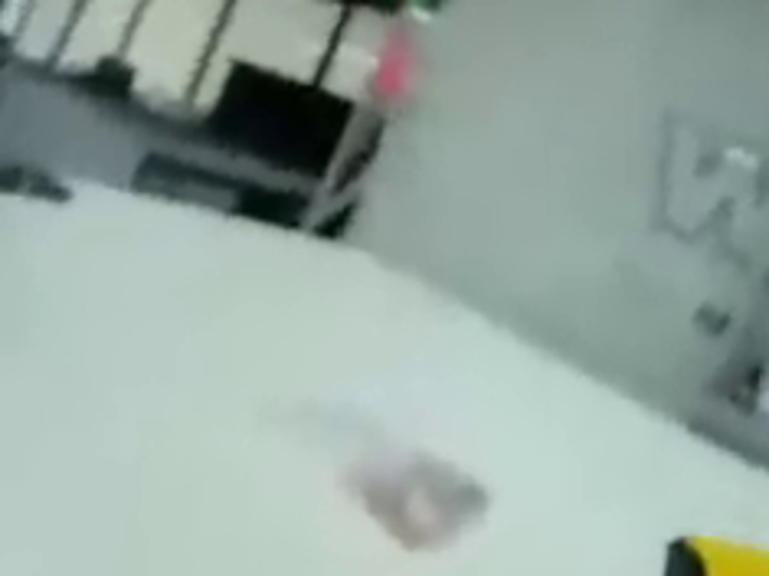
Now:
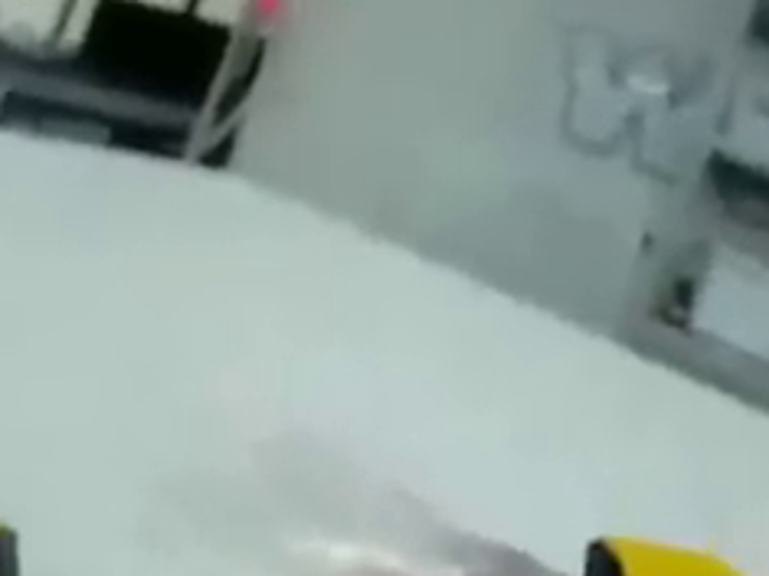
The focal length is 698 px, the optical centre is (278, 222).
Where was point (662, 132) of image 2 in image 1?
[747, 221]
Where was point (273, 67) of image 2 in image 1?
[391, 145]
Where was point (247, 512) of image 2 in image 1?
[313, 438]
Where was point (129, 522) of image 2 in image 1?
[253, 429]
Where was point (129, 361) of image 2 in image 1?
[257, 363]
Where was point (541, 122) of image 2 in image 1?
[635, 208]
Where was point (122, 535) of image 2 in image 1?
[250, 432]
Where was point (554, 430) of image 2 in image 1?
[539, 447]
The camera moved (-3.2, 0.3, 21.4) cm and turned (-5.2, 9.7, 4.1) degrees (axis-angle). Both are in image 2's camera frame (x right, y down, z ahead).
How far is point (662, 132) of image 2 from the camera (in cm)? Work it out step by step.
In image 1: (747, 221)
Lens distortion: too large to triangulate
Estimated depth ~ 224.3 cm
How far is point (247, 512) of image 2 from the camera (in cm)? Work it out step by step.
In image 1: (313, 438)
Lens distortion: too large to triangulate
Estimated depth ~ 21.2 cm
